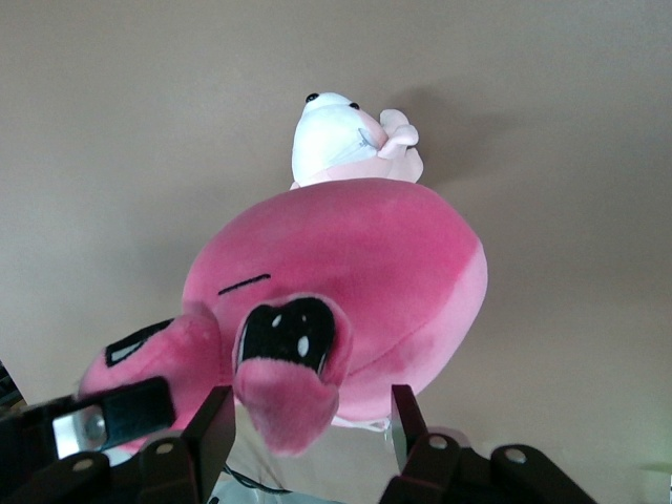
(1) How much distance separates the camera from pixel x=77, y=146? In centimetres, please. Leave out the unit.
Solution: 74.5
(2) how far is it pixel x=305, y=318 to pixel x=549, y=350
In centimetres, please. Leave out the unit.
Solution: 51.4
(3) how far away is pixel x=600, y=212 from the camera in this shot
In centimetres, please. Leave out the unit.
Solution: 46.7
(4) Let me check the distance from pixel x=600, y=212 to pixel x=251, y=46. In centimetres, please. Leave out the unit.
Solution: 48.6
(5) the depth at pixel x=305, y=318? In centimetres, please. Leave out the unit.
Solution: 15.8
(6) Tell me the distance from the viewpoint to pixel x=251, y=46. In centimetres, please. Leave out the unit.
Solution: 54.4
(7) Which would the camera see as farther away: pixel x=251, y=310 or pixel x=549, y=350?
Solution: pixel x=549, y=350
